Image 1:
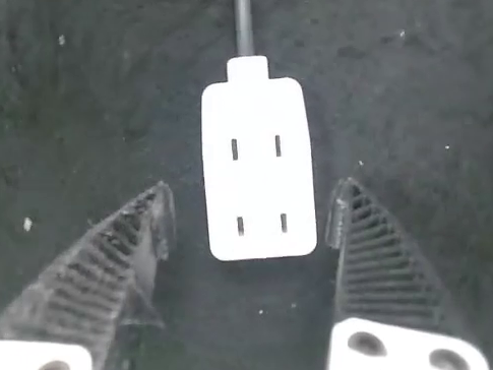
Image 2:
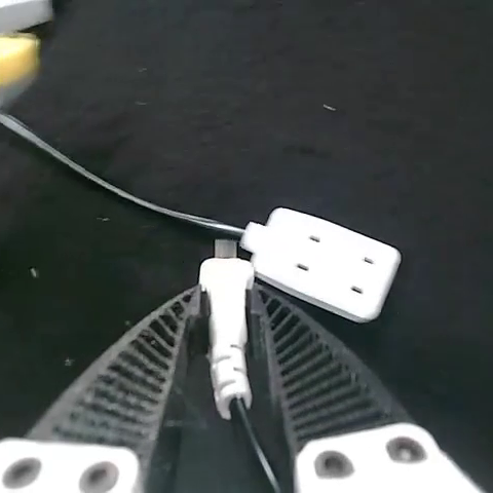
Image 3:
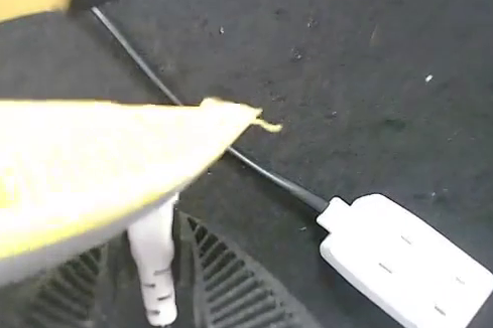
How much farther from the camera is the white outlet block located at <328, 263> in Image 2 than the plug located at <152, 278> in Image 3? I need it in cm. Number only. 5.3
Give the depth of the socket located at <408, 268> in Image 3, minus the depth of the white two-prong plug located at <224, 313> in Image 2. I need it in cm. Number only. 2.7
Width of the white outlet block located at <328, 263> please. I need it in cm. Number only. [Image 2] 3.1
